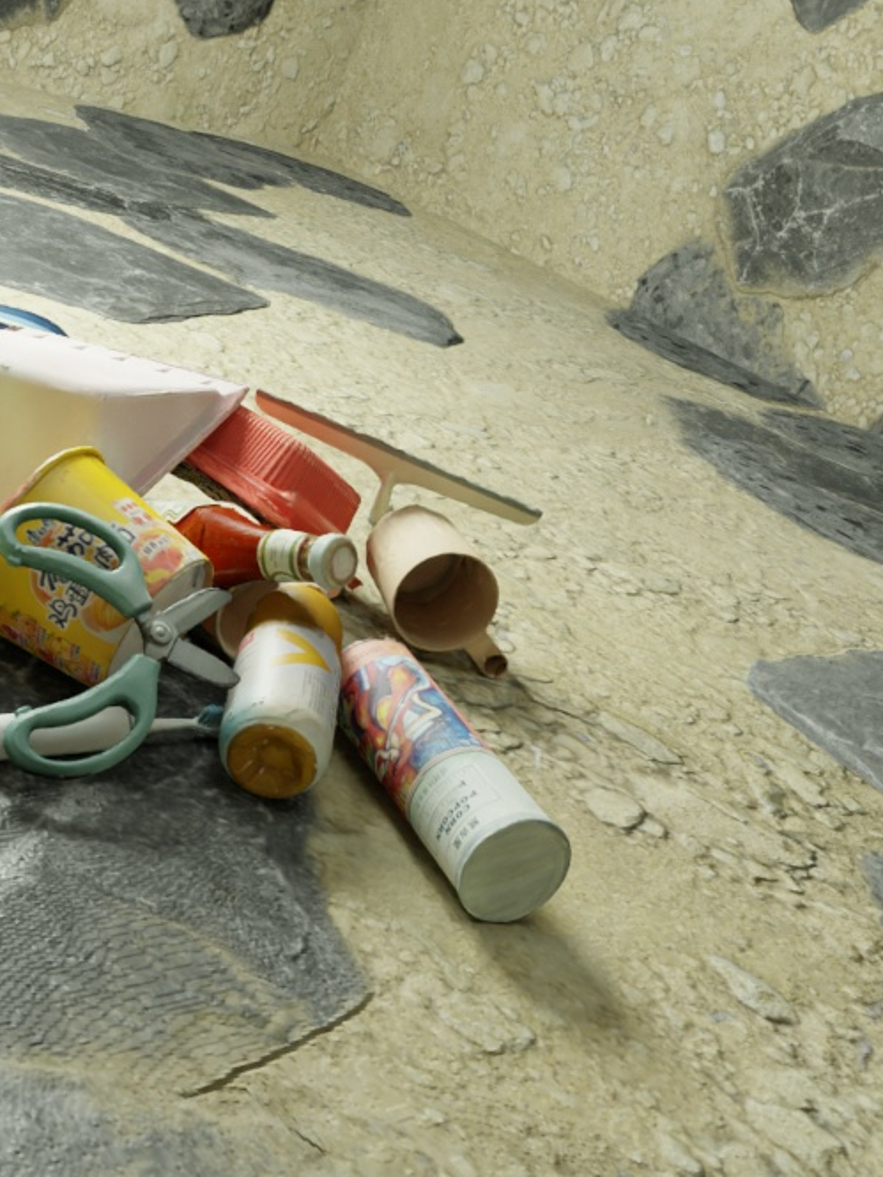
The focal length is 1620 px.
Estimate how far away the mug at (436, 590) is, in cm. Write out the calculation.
Edges: (406, 505), (492, 676)
Actual span parallel to the image plane ≈ 15.0 cm
Span in the image = √((492 − 406)² + (676 − 505)²) = 191 px
Distance from the camera = focal length × actual span ÷ span in the image = 1620 × 15.0 ÷ 191 = 127.2 cm
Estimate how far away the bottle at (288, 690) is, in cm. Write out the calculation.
Edges: (281, 583), (280, 799)
Actual span parallel to the image plane ≈ 13.7 cm
Span in the image = √((281 − 280)² + (799 − 583)²) = 216 px
Distance from the camera = focal length × actual span ÷ span in the image = 1620 × 13.7 ÷ 216 = 102.8 cm
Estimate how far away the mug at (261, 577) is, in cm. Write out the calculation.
Edges: (200, 547), (356, 549)
Actual span parallel to the image plane ≈ 11.2 cm
Span in the image = √((356 − 200)² + (549 − 547)²) = 156 px
Distance from the camera = focal length × actual span ÷ span in the image = 1620 × 11.2 ÷ 156 = 116.3 cm
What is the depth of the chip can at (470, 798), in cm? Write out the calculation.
Edges: (359, 640), (538, 909)
Actual span parallel to the image plane ≈ 20.0 cm
Span in the image = √((538 − 359)² + (909 − 640)²) = 323 px
Distance from the camera = focal length × actual span ÷ span in the image = 1620 × 20.0 ÷ 323 = 100.3 cm
